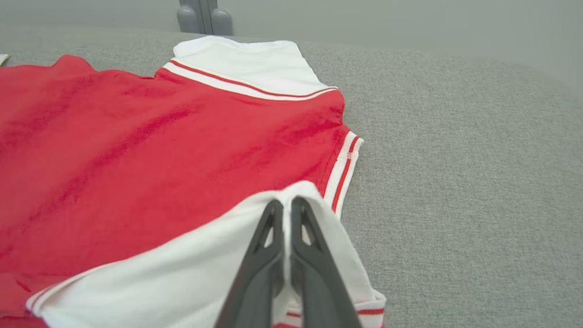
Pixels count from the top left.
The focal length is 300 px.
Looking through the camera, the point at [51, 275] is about 17.0 cm away.
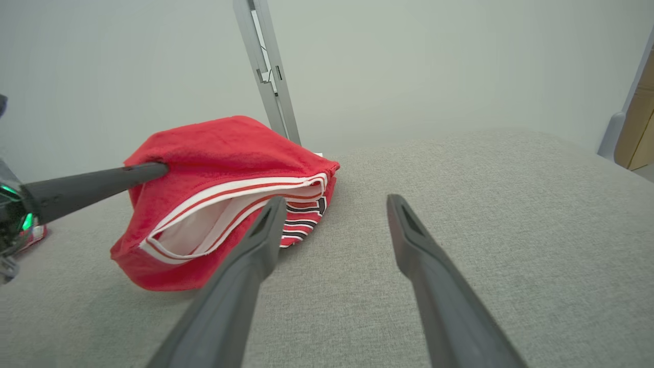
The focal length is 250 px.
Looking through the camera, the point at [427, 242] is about 8.1 cm away.
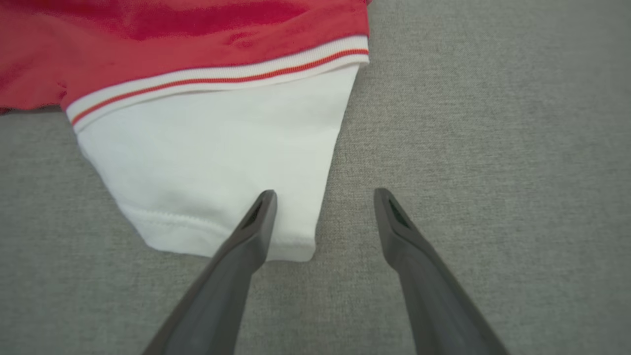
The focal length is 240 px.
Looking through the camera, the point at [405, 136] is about 12.9 cm away.
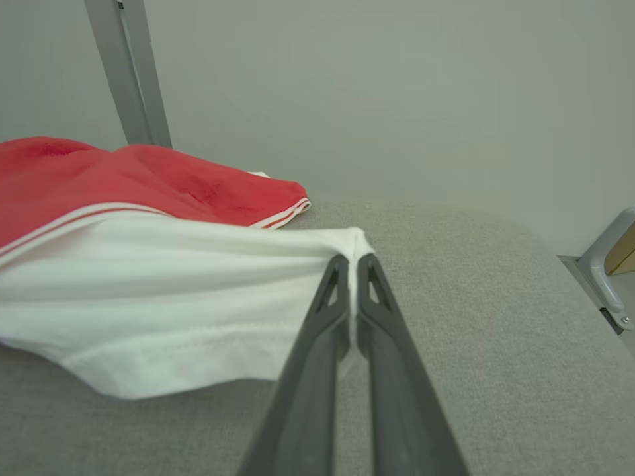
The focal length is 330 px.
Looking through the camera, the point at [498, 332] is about 23.4 cm away.
